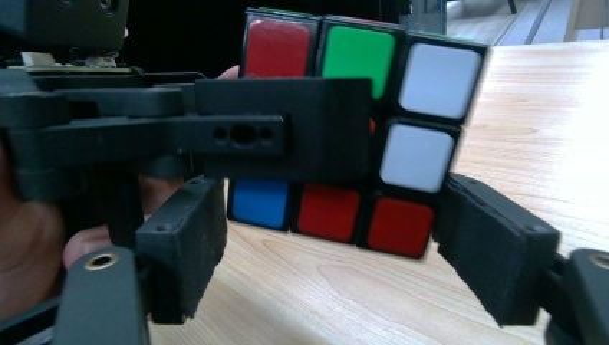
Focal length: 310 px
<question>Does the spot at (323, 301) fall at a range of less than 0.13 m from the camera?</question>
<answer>no</answer>
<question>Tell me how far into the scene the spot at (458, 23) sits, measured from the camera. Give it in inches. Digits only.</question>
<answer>105.1</answer>
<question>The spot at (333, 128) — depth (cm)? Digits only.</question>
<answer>7.9</answer>
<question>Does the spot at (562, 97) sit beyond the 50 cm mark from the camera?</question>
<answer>no</answer>
